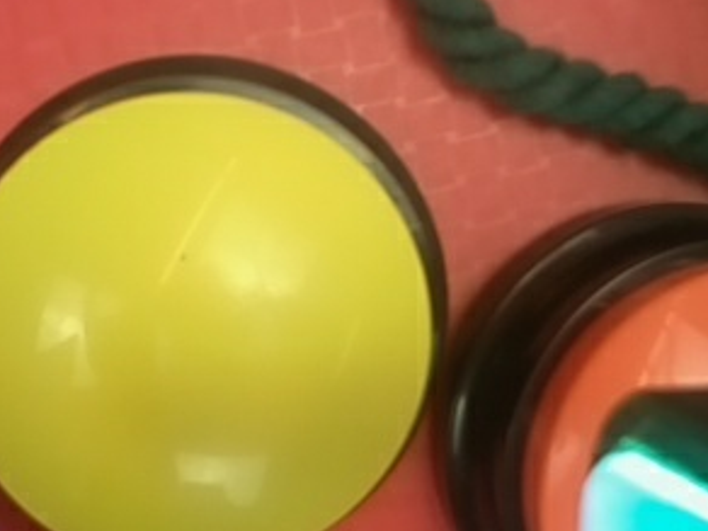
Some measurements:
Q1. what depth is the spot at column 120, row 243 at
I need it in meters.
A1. ~0.109 m

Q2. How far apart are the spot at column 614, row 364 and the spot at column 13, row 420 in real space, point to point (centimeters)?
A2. ~8.9 cm

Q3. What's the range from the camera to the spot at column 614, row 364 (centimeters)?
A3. ~12.4 cm

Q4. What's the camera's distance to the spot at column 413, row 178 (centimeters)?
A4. ~13.7 cm

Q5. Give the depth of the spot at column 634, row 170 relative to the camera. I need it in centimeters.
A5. ~15.5 cm

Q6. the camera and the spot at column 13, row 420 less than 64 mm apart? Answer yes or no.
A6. no

